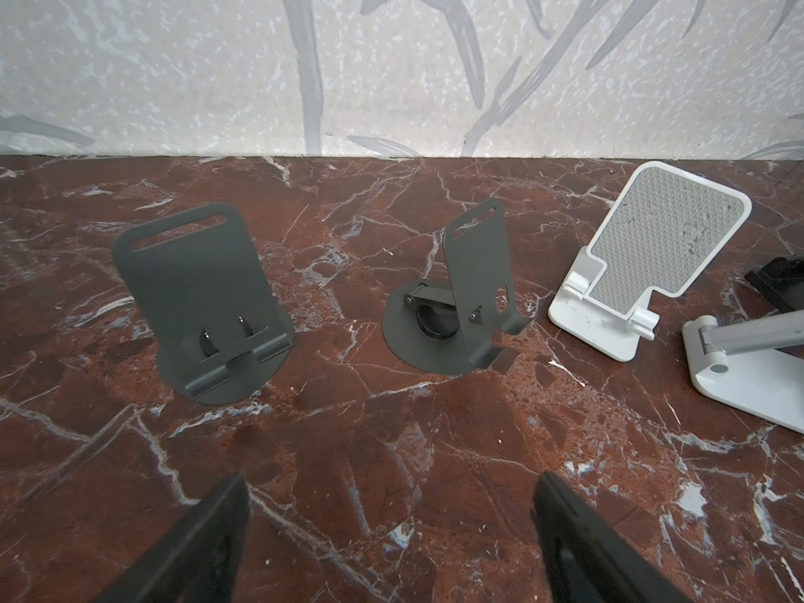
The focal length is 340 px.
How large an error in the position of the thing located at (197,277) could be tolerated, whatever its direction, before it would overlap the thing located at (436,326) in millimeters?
67 mm
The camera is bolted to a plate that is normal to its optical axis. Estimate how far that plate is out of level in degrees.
41°
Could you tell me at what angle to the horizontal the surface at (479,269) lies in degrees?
59°
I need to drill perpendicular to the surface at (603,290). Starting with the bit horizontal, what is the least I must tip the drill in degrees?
18°
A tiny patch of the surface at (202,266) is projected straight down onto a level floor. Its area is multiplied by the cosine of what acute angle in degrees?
64°
